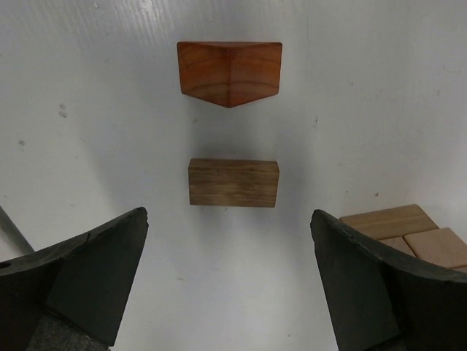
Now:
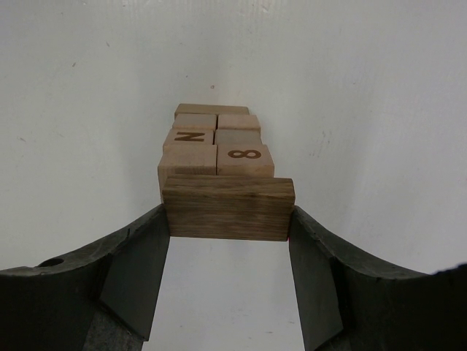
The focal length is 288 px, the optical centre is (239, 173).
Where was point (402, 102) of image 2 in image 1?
out of view
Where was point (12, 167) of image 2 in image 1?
[173, 297]
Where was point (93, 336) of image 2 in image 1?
on the gripper
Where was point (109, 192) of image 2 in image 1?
[266, 302]
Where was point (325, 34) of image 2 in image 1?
out of view
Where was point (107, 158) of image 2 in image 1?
[264, 276]
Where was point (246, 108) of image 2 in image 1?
[419, 208]
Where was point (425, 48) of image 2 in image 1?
out of view
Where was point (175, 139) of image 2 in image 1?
hidden
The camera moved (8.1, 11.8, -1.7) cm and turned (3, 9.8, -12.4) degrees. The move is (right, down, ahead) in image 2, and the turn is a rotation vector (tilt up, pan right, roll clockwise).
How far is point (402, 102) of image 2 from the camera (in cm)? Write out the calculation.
In image 1: out of view, so can't triangulate
Depth ≈ 25.5 cm
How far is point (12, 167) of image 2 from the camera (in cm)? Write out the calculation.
In image 1: (173, 297)
Lens distortion: small
Corrected for the turn = (173, 297) rotated by (-3, -9.8, 12.4) degrees = (87, 300)
Shift in y = 300 - 167 = 133 px
Pixels from centre = 300 - 173 = 127 px
Depth = (focal length · move down - pixels from centre · move ahead) / shift = (288 · 11.8 - 127 · (-1.7)) / 133 = (3398.4 - (-215.9)) / 133 = 3614.3 / 133 = 27.2 cm
